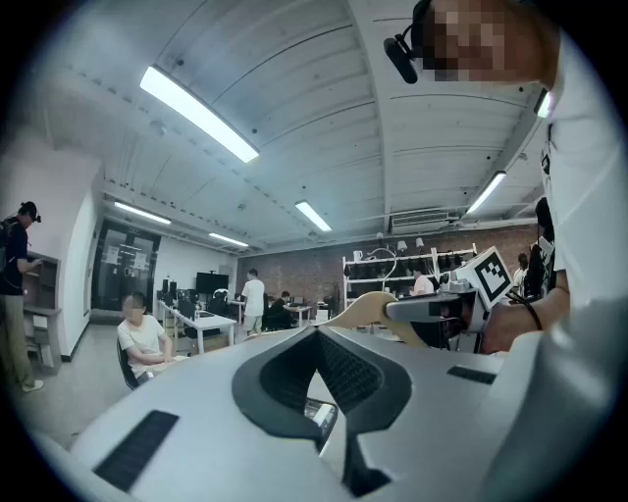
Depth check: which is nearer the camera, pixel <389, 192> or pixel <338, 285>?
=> pixel <389, 192>
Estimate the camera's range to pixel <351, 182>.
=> approx. 6.6ft
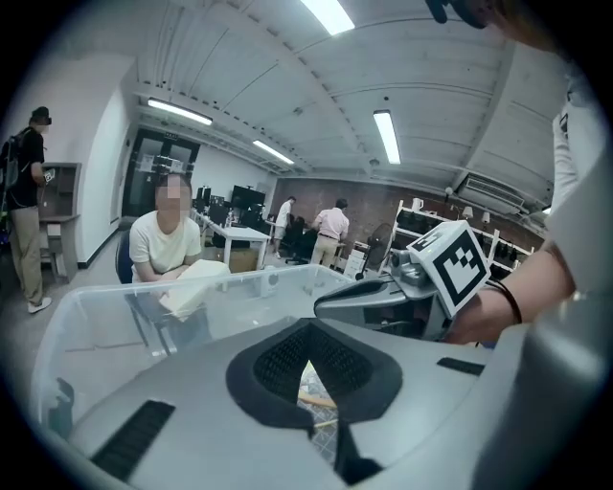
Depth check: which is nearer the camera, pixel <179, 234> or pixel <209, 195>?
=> pixel <179, 234>
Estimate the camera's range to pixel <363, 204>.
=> approx. 10.7ft
